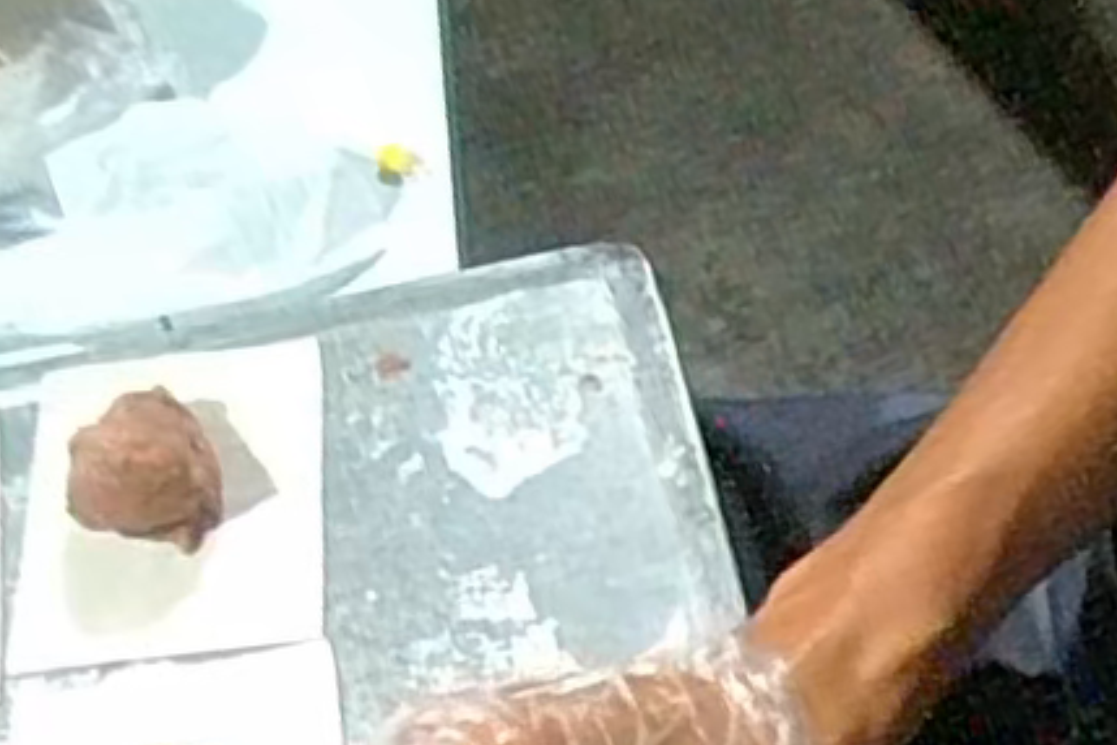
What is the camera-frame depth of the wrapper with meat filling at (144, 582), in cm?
35.5
